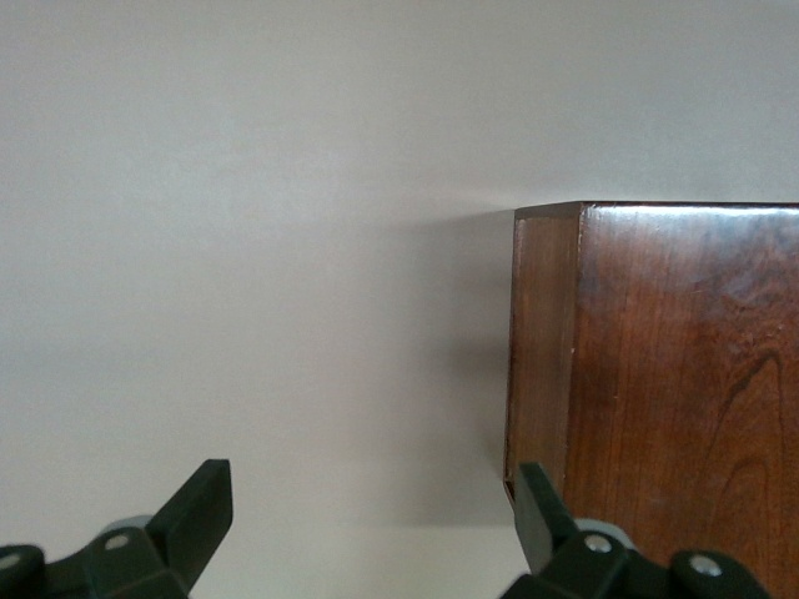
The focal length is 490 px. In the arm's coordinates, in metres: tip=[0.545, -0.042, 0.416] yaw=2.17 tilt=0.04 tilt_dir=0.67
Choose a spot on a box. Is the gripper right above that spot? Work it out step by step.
Box: pixel (673, 376)
Where the gripper would land: (394, 312)
Error right in the picture ≈ 0.225 m
Error up in the picture ≈ -0.027 m
Picture right, in the arm's axes = (cos(yaw), sin(yaw)) = (cos(2.17), sin(2.17)) = (-0.564, 0.826)
Picture up, in the arm's axes = (-sin(yaw), cos(yaw)) = (-0.826, -0.564)
Move = error right · picture right + error up · picture up = 0.225 · (-0.564, 0.826) + (-0.027) · (-0.826, -0.564) = (-0.105, 0.201) m
New position = tip + move = (0.545, -0.042) + (-0.105, 0.201) = (0.440, 0.159) m
Length of the move = √((-0.105)² + 0.201²) = 0.227 m
Lined up (within 0.02 m)? 0.227 ≥ 0.02, so no
